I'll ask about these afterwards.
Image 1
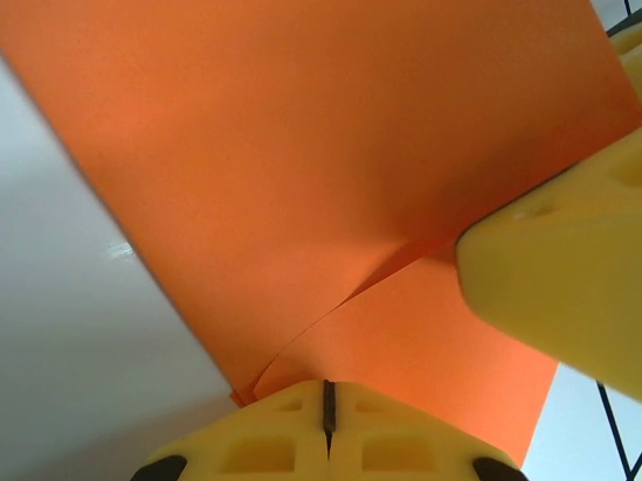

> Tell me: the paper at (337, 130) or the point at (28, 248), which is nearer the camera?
The point at (28, 248)
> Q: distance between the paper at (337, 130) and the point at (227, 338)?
About 47 millimeters
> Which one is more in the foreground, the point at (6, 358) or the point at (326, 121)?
The point at (6, 358)
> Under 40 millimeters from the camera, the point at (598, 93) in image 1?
No
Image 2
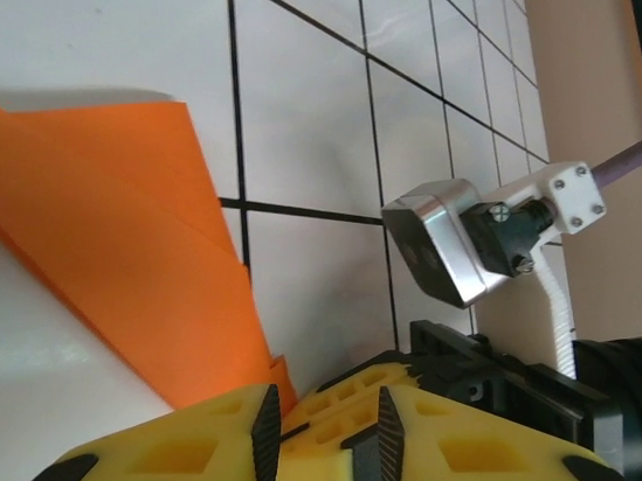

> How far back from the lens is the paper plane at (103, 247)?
About 133 millimeters
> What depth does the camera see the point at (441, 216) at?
About 157 millimeters
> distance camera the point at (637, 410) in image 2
About 159 millimeters
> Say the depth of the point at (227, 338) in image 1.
About 87 millimeters
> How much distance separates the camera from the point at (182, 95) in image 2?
About 166 millimeters
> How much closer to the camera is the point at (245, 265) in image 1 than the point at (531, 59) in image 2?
490 millimeters
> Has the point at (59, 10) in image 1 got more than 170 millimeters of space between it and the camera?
No
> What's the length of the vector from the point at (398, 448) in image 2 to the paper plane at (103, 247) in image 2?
About 99 millimeters
